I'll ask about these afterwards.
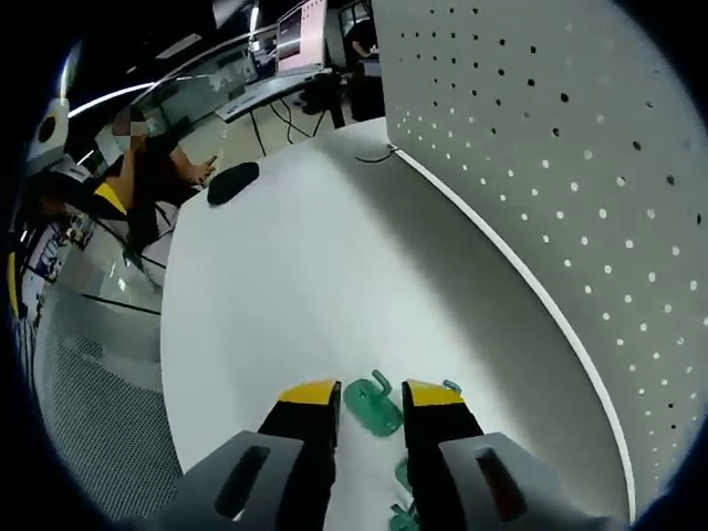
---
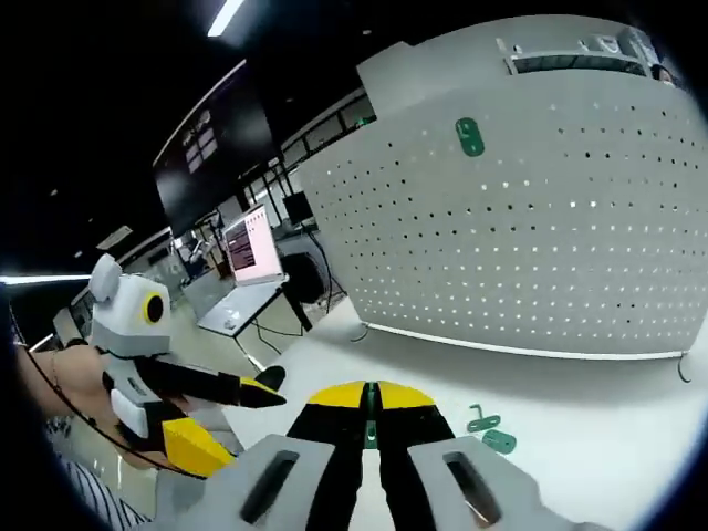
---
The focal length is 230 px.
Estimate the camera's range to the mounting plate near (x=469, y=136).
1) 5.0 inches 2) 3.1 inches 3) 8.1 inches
3

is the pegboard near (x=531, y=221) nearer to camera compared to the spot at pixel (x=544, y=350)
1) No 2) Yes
2

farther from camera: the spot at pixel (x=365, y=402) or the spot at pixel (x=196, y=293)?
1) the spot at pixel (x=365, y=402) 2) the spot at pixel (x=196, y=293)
2

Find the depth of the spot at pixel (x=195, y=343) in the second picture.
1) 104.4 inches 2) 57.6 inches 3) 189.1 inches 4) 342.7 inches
1

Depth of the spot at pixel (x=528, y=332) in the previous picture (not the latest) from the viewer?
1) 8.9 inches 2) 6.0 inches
2

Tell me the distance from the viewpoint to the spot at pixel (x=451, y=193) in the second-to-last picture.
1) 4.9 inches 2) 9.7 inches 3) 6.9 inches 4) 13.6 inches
2

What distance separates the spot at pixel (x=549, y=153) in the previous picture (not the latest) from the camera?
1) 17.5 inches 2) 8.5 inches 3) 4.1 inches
3

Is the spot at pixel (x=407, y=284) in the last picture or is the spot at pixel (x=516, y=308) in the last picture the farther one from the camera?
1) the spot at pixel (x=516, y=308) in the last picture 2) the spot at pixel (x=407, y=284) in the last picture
2

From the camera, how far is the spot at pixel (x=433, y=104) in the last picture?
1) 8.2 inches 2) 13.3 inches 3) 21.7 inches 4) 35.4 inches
1

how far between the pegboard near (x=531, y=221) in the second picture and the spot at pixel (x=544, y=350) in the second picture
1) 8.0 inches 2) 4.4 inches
1

